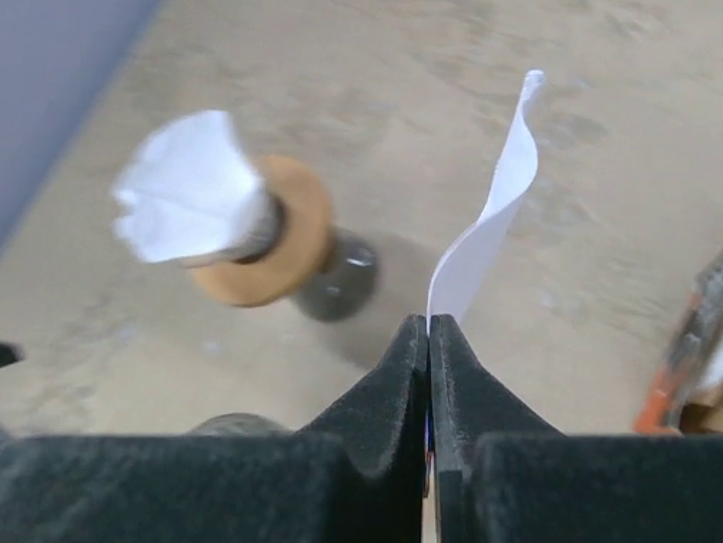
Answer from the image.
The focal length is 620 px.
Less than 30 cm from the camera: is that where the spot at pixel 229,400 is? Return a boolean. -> false
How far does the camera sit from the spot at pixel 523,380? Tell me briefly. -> 50.5 cm, roughly.
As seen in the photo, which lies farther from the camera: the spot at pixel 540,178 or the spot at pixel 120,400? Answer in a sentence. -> That would be the spot at pixel 120,400.
